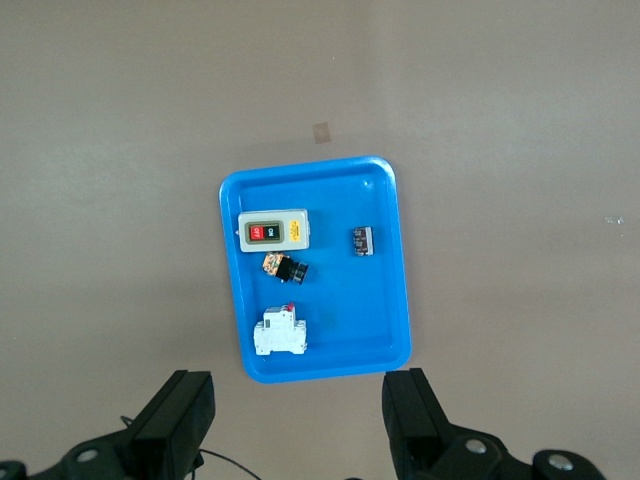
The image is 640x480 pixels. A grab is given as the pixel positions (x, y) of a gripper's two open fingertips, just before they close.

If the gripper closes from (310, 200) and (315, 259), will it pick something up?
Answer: No

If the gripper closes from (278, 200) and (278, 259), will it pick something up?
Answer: Yes

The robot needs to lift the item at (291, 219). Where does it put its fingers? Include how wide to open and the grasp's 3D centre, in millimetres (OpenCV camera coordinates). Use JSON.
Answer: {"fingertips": [[274, 204], [278, 255]], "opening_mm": 77, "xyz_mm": [-70, -22, 583]}

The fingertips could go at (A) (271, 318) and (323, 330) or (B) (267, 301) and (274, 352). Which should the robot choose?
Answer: B

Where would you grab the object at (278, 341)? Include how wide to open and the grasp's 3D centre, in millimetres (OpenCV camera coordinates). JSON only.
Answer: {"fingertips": [[254, 324], [310, 328]], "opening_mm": 89, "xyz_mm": [-65, 130, 615]}

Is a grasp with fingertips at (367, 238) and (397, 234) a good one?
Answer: No

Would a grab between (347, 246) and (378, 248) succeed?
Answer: Yes

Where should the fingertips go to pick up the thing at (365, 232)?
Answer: [[346, 241], [377, 238]]

